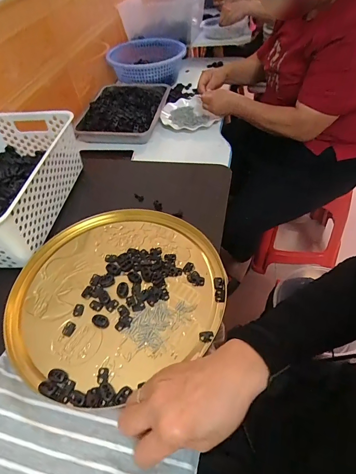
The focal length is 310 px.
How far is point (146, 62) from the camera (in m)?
1.08
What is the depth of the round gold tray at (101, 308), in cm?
43.3
